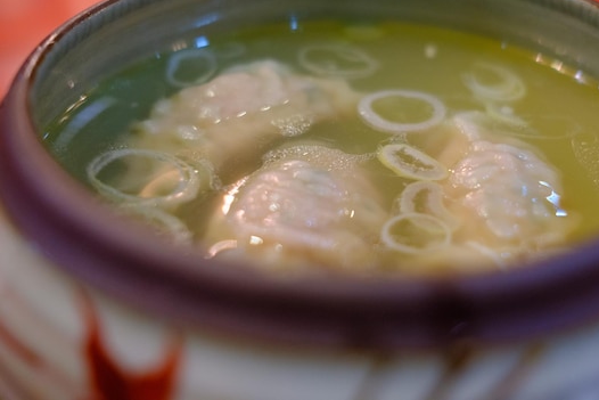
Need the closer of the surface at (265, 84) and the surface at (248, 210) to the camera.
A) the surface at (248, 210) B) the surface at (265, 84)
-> A
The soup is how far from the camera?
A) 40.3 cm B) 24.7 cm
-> B
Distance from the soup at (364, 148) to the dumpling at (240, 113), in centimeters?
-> 3.2 cm.
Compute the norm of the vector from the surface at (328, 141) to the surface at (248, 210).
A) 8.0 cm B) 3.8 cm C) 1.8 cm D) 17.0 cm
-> B
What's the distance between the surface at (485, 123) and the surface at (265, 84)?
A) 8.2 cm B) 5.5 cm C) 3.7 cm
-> B
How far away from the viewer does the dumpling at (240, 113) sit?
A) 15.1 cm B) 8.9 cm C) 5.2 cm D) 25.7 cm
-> D
